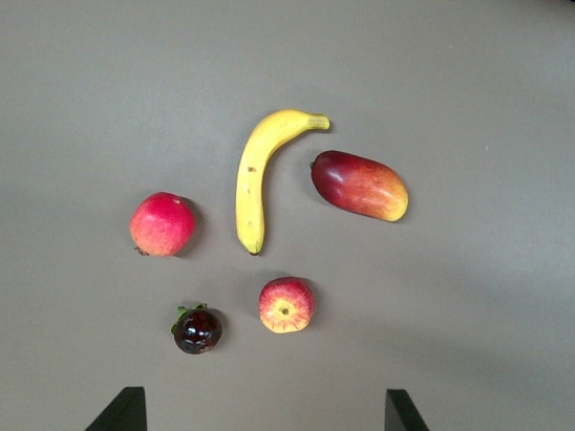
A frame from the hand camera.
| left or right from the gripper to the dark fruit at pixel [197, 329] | Left. |
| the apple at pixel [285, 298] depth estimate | 18.9in. |
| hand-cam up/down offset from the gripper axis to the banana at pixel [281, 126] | 7.4in up. |
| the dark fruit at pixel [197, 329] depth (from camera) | 20.2in. |
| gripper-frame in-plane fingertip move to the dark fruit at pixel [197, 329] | 4.2in left, 2.4in down. |
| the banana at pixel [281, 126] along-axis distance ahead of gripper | 13.3in. |
